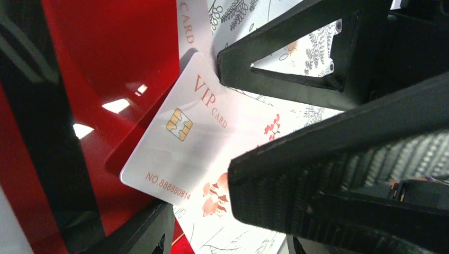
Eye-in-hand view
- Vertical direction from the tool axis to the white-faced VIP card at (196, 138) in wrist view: up
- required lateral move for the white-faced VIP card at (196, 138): left
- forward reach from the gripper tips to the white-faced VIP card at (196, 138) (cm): 1.7
